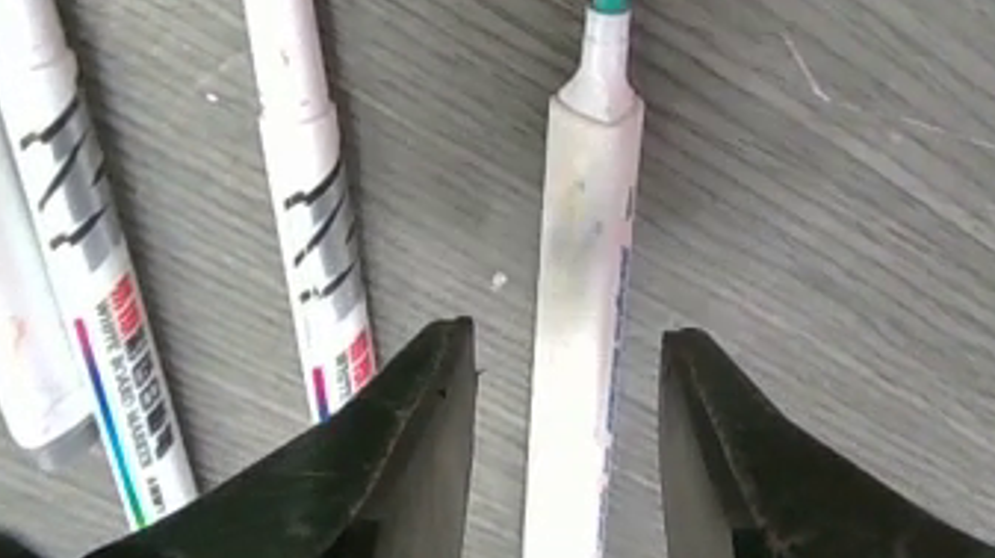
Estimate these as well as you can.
- 0.03 m forward along the gripper axis — would that still leave it short of the teal-tipped marker?
- No.
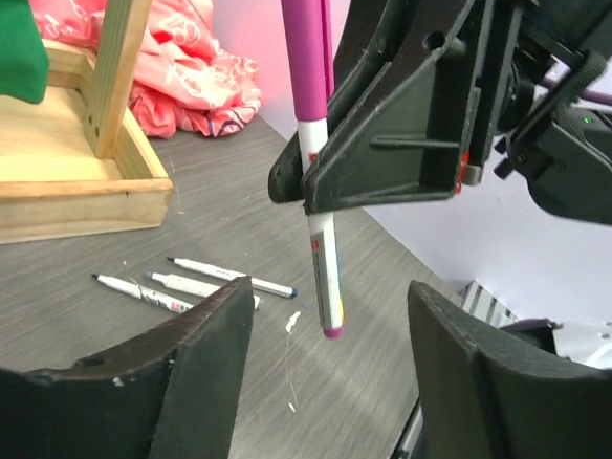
- 0.2 m forward along the gripper axis — would that still leave it short of the wooden rack at (84,209)?
- No.
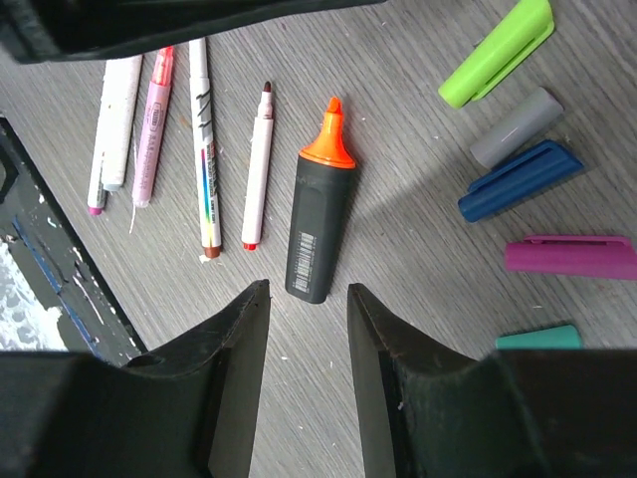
- 0.09 m forward along the gripper axis — would that still leave it short of the dark highlighter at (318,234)?
- No.
